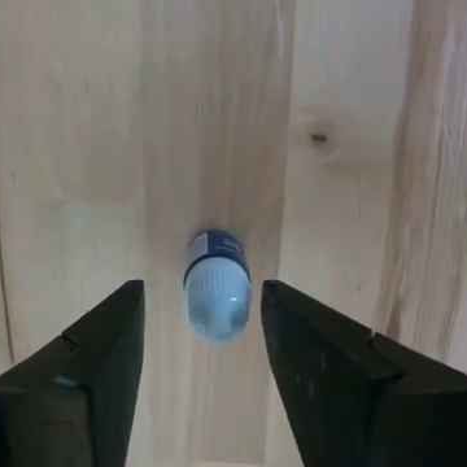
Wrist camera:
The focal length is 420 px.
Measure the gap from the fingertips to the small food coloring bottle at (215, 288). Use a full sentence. The small food coloring bottle at (215, 288) sits 0.005 m from the gripper's fingertips.
